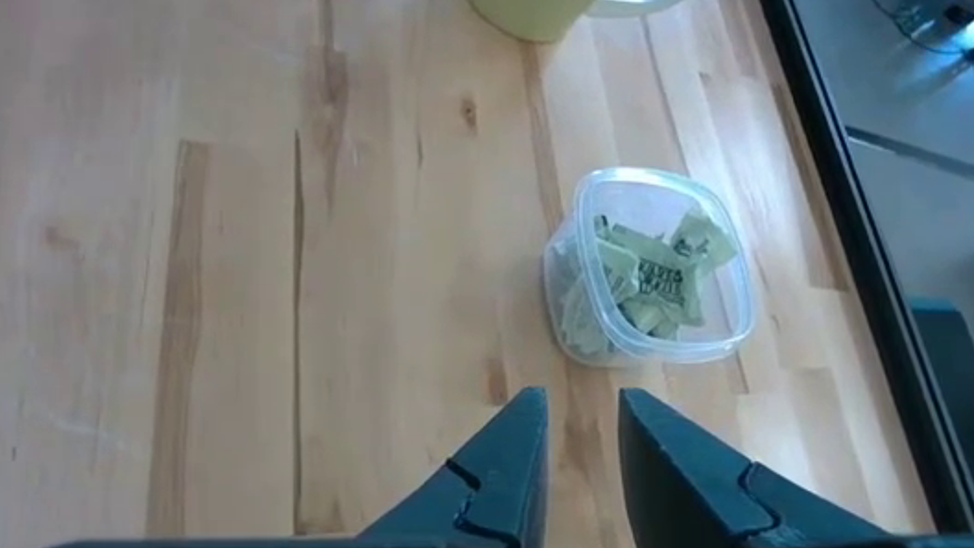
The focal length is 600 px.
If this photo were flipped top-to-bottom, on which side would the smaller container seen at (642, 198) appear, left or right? Right.
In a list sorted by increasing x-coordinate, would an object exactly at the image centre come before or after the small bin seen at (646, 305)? Before.
